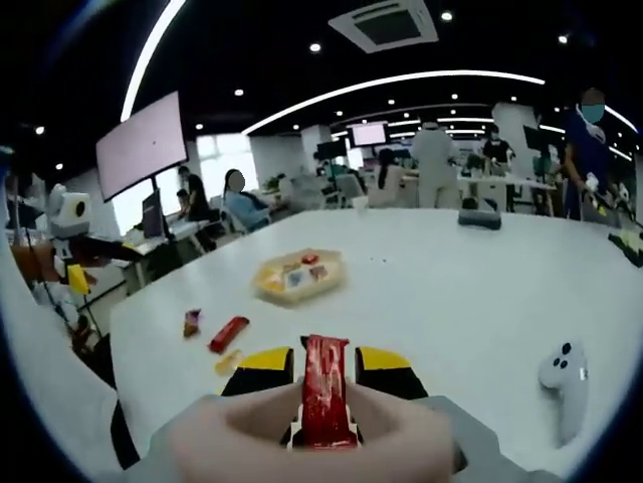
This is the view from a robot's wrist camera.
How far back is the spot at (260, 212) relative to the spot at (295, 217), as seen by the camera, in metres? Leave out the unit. 0.81
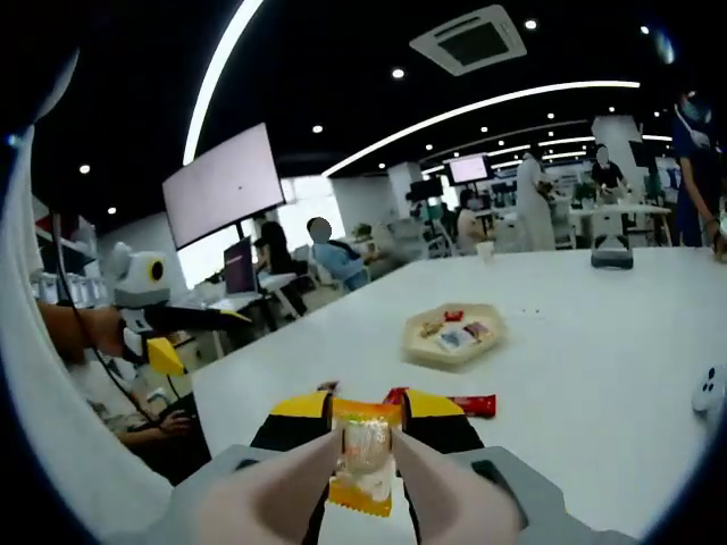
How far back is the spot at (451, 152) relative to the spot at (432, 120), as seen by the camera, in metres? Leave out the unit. 2.01
